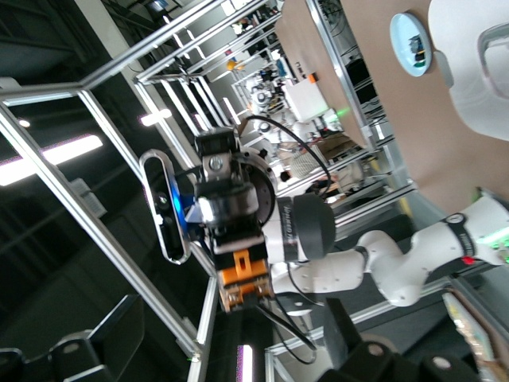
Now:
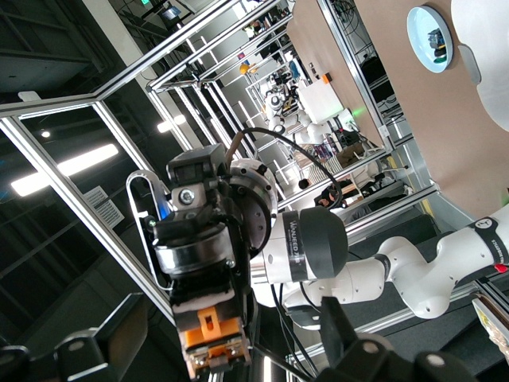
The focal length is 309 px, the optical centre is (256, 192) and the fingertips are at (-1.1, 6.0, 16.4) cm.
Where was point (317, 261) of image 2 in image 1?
[309, 243]
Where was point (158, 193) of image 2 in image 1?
[169, 172]
